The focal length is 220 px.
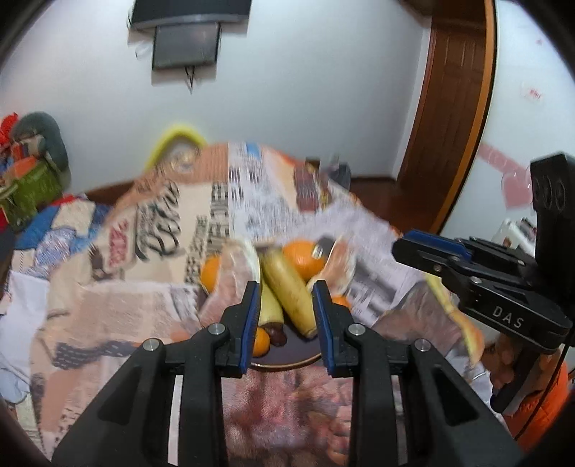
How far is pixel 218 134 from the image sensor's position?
1.335m

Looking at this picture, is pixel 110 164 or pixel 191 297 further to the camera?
pixel 110 164

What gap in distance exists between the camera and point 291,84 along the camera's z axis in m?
1.298

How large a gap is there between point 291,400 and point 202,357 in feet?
0.571

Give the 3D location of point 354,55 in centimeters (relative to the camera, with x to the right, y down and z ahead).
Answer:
(52.4, -138.9, 126.9)

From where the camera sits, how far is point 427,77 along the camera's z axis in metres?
1.443

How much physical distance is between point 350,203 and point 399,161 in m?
1.991

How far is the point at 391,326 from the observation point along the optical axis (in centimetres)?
25.8

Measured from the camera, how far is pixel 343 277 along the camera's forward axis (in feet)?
0.917

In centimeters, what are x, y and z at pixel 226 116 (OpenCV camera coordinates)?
(-40.8, -76.2, 127.4)

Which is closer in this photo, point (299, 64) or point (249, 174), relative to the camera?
point (249, 174)

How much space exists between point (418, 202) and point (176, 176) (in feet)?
7.231

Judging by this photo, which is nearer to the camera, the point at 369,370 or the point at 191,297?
the point at 369,370

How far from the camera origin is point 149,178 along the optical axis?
0.560 meters

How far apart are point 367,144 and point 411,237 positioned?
6.657 ft

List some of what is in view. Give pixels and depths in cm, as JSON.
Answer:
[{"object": "dark red fruit", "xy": [276, 334], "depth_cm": 23.1}, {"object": "dark plate", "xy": [287, 363], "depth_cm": 20.5}, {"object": "wooden door", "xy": [452, 107], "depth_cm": 132.9}]

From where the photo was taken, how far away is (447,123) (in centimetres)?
144.1

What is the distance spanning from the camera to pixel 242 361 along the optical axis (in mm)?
66
